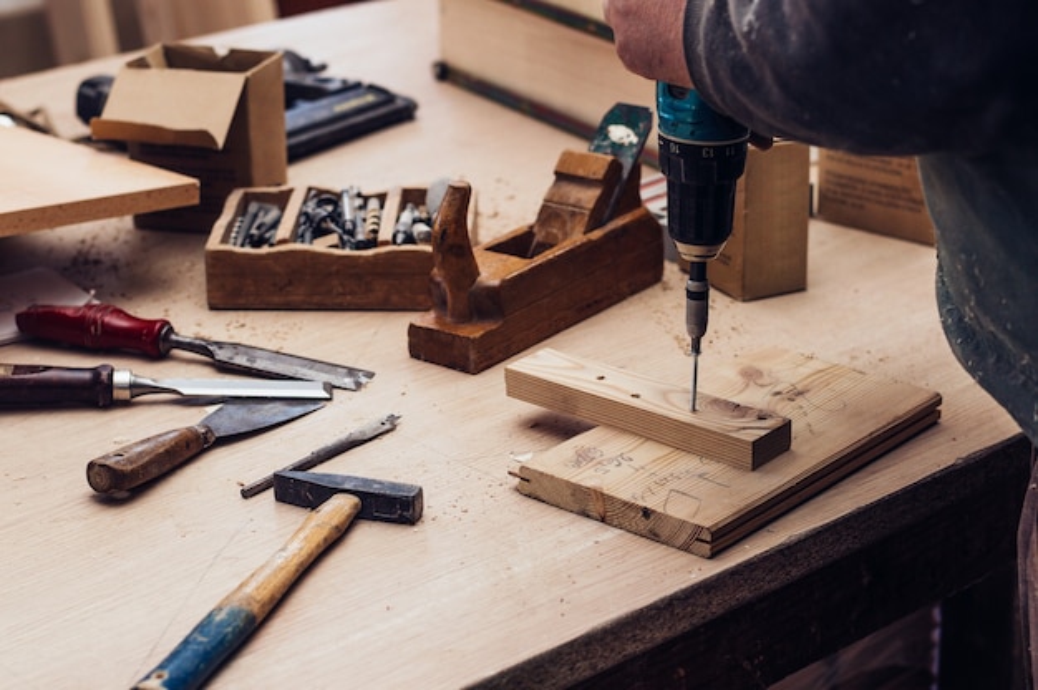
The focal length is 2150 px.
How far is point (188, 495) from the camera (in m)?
1.45
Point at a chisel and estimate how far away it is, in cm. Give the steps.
Pixel: (164, 340)
Edge pixels: (19, 314), (367, 380)
Size in the image = sqrt((367 - 19)^2 + (380 - 314)^2) = 354 px
Real size: about 26.8 cm
Distance from the camera = focal length * real size / size in the image = 2150 * 26.8 / 354 = 162.8 cm
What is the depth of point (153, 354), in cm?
162.5
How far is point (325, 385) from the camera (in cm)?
156.7
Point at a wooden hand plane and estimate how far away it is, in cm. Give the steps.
Pixel: (544, 257)
Edge pixels: (415, 357), (650, 128)
Size in the image = sqrt((650 - 415)^2 + (357 - 128)^2) = 328 px
Real size: about 25.3 cm
Distance from the camera = focal length * real size / size in the image = 2150 * 25.3 / 328 = 165.8 cm
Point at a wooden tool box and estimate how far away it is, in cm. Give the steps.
Pixel: (315, 259)
Edge pixels: (206, 256), (475, 226)
Size in the image = sqrt((475 - 206)^2 + (256 - 226)^2) = 271 px
Real size: about 21.3 cm
Distance from the camera = focal length * real size / size in the image = 2150 * 21.3 / 271 = 169.0 cm
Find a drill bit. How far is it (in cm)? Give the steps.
Pixel: (697, 317)
Edge pixels: (693, 410), (697, 261)
Size in the image = sqrt((697 - 693)^2 + (410 - 261)^2) = 149 px
Real size: about 10.0 cm
Distance from the camera = focal length * real size / size in the image = 2150 * 10.0 / 149 = 144.3 cm
